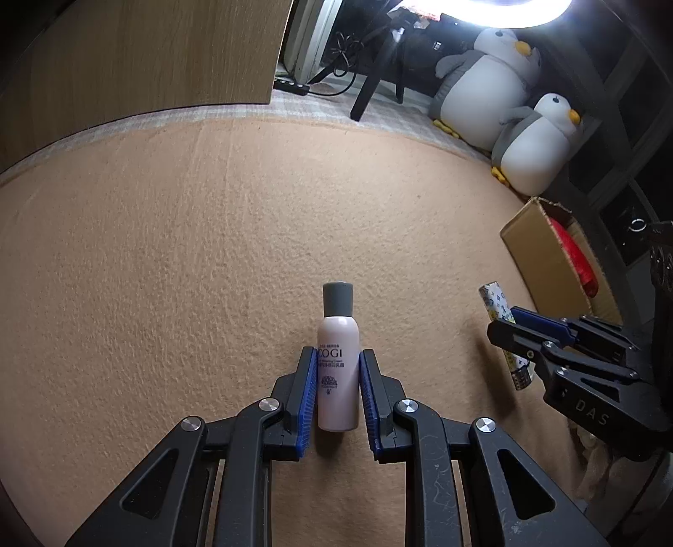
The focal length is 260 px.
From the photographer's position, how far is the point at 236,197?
0.18 meters

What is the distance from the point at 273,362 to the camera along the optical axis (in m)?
0.14

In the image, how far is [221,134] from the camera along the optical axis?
0.22m

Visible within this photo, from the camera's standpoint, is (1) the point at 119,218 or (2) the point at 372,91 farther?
(2) the point at 372,91

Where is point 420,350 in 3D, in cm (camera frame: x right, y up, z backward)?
(5.7, -4.4, -16.9)

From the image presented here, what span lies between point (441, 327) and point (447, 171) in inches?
9.41

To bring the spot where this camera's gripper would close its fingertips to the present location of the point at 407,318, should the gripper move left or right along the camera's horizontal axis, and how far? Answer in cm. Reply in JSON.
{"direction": "right", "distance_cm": 5.0}

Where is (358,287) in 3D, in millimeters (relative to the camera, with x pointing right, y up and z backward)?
(14, -1, -178)

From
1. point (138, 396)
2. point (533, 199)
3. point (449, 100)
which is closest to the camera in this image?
point (138, 396)

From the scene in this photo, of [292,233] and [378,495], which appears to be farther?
[292,233]

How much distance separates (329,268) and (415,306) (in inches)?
2.69

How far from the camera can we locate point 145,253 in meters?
0.14

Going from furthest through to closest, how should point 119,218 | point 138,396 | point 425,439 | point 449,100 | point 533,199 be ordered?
point 449,100 → point 533,199 → point 119,218 → point 138,396 → point 425,439

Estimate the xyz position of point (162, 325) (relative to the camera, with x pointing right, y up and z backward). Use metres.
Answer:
(-0.103, -0.024, -0.127)

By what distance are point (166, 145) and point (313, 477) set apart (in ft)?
1.00

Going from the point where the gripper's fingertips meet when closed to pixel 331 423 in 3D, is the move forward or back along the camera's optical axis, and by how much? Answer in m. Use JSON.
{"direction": "back", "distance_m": 0.024}

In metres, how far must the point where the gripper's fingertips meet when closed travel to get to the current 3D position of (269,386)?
0.04

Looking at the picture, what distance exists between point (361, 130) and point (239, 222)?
22.0cm

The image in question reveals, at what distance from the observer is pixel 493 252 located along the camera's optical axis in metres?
0.25

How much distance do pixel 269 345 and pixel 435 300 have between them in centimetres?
12.9

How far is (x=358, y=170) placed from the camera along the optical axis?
244 millimetres

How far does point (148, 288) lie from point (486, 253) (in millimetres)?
305

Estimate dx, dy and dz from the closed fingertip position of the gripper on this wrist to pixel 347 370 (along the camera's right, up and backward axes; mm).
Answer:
(5, -3, 18)

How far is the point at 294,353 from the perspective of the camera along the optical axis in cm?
14.5

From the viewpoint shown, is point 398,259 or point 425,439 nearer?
point 425,439

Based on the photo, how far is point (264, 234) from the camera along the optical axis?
176 mm

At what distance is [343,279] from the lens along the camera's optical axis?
0.584 ft
